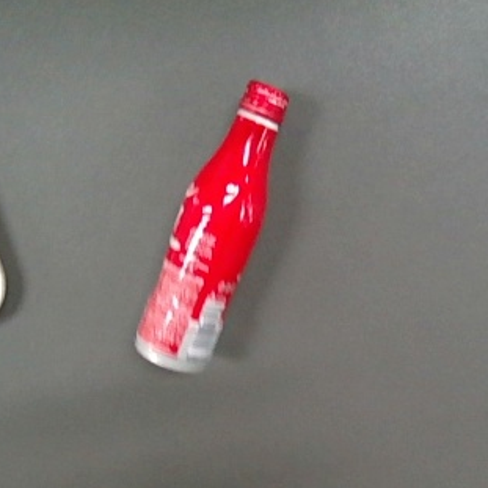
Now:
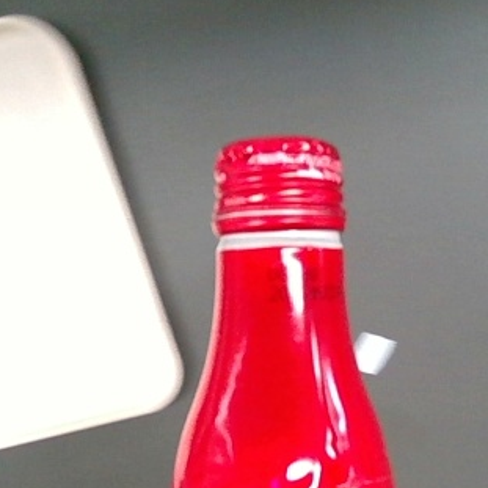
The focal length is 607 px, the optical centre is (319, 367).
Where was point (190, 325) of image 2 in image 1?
[12, 236]
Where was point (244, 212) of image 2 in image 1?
moved
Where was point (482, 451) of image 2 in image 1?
[323, 389]
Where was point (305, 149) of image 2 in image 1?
moved
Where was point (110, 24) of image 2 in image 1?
out of view
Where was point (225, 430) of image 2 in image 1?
moved
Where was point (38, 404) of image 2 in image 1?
out of view
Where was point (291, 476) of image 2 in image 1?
moved
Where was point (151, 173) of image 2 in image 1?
out of view
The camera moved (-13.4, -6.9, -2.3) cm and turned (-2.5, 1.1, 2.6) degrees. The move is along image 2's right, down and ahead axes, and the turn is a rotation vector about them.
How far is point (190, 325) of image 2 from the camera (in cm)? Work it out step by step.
Same point in image 1: (12, 236)
Lens distortion: small
Corrected for the turn = (12, 236) rotated by (2.5, -1.1, -2.6) degrees = (-12, 221)
Disparity in x = -12 - 190 = -202 px
Pixels from centre = -12 - 319 = -331 px
Depth = (focal length * move right - pixels from centre * move ahead) / disparity = (607 * (-13.4) - (-331) * (-2.3)) / (-202) = (-8133.8 - 761.3) / (-202) = -8895.1 / (-202) = 44.0 cm
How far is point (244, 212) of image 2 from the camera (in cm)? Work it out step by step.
Same point in image 1: it moved, so can't triangulate
Depth by eye: about 11.8 cm
